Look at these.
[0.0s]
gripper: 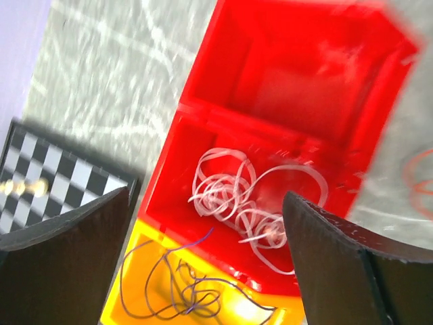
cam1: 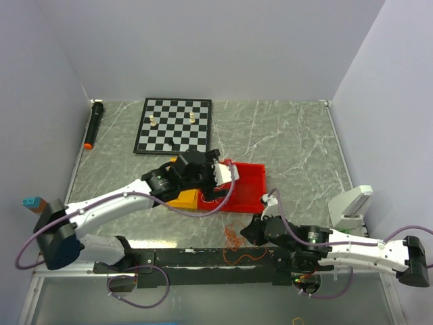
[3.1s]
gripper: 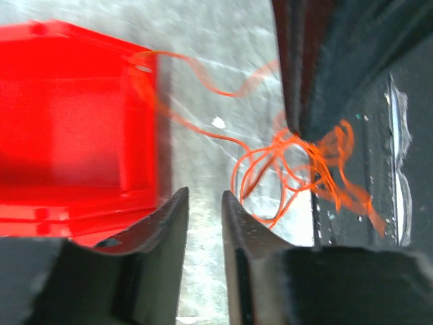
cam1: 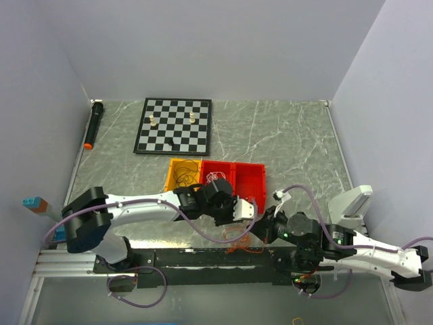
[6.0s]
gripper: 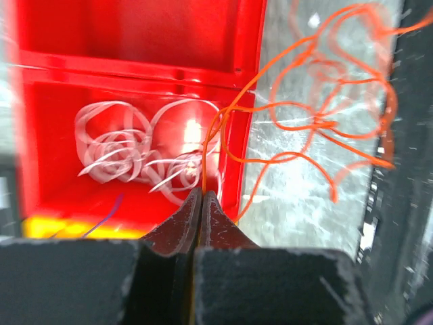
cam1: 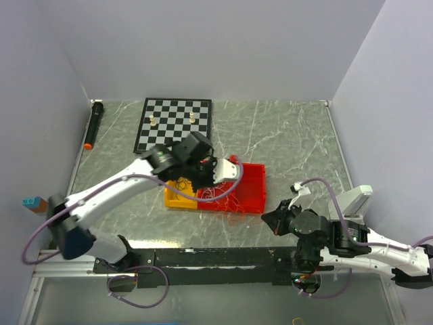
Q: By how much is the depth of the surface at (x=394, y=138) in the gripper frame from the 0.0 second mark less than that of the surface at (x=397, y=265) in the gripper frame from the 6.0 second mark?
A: 39 mm
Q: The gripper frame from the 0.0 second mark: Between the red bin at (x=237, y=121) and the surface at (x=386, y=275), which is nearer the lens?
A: the surface at (x=386, y=275)
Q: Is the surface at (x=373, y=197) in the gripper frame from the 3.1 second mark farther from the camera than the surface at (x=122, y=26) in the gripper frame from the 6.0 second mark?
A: no
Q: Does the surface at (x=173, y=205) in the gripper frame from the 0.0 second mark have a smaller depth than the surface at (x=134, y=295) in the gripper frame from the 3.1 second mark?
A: no
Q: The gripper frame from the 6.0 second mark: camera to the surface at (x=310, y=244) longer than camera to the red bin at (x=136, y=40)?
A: yes
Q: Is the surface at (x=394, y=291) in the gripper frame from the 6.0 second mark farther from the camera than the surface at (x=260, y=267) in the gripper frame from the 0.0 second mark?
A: yes
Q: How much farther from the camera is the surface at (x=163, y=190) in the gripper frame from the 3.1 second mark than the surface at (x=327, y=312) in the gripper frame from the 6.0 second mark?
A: 205 mm
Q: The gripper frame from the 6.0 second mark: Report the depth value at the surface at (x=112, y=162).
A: 264 mm
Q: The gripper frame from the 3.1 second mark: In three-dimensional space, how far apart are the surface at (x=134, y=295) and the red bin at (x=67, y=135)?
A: 216 mm
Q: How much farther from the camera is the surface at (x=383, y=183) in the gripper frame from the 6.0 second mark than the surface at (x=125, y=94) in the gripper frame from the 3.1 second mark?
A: 80 mm
